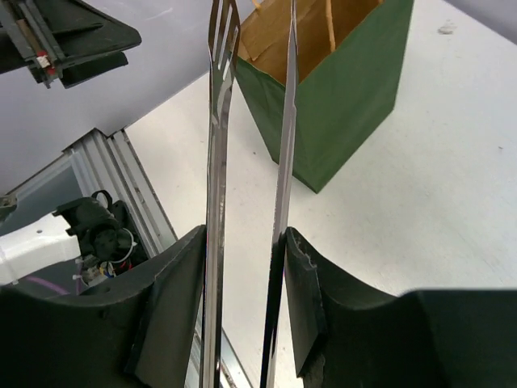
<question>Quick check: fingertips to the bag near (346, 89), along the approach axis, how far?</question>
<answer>About 25.8 cm.</answer>
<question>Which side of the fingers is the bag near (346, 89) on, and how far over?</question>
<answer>11.0 cm right.</answer>
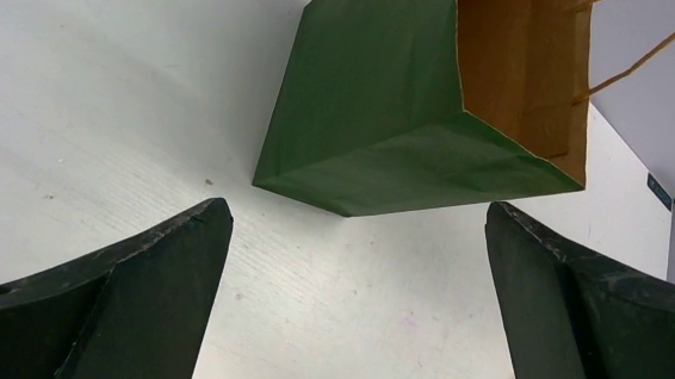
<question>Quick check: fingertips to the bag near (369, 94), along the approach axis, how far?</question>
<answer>About 14.4 cm.</answer>
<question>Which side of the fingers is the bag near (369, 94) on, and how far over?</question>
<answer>0.2 cm right.</answer>
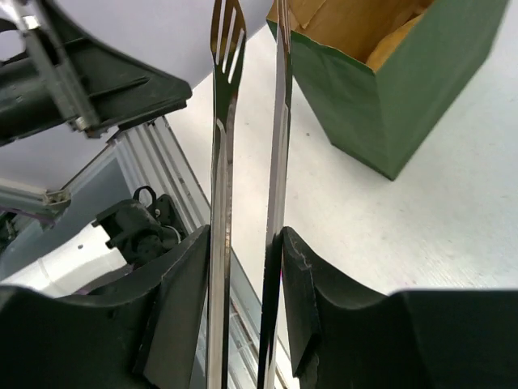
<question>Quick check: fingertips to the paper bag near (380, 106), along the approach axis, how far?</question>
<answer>About 13.5 cm.</answer>
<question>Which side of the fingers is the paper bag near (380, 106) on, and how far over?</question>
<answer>10.2 cm right.</answer>
